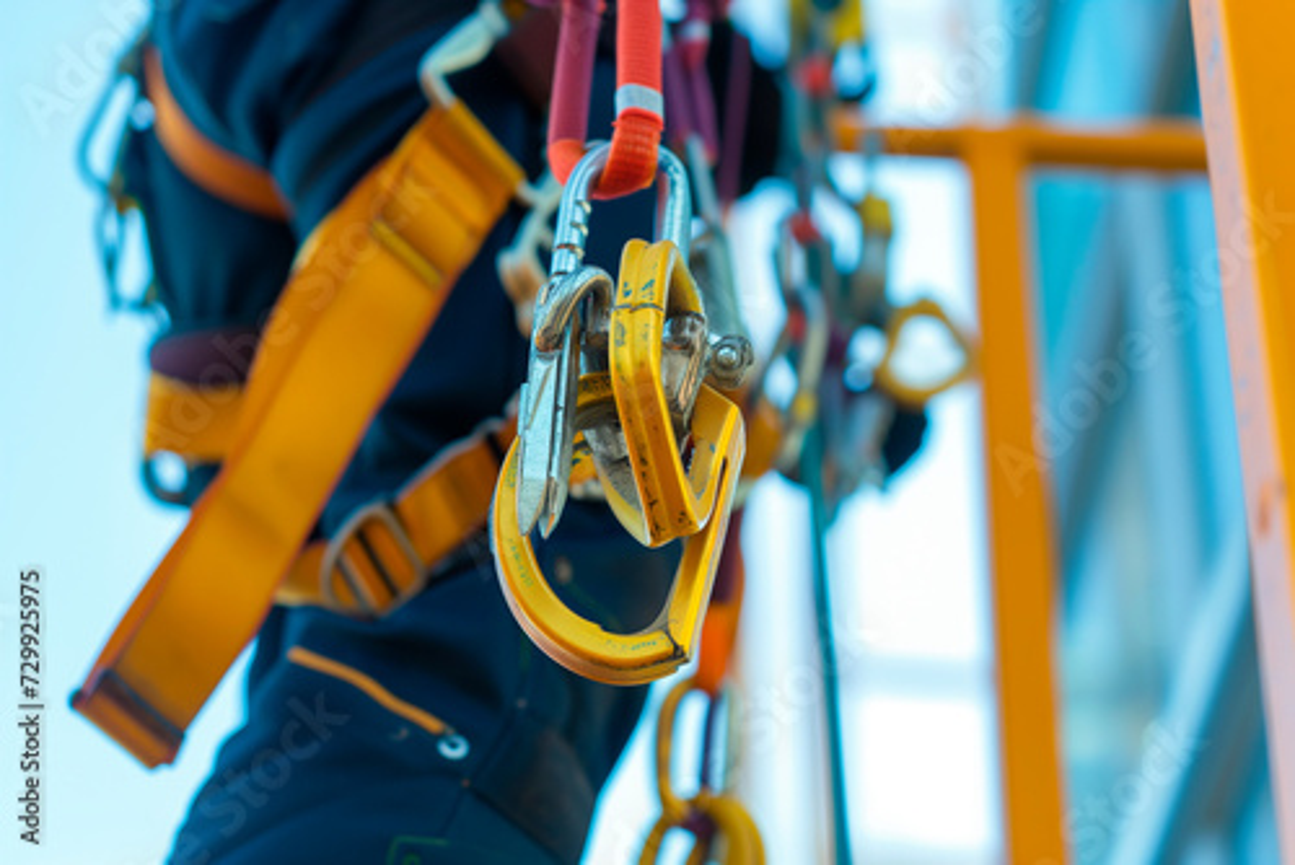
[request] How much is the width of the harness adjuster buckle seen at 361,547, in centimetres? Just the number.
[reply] 5.2
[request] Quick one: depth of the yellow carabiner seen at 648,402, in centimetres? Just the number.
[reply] 94.3
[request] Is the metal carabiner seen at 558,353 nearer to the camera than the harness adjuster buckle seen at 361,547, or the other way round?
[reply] metal carabiner
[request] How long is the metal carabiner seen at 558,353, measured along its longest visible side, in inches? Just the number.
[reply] 5.3
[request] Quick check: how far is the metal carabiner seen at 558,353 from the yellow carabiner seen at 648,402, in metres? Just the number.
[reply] 0.048
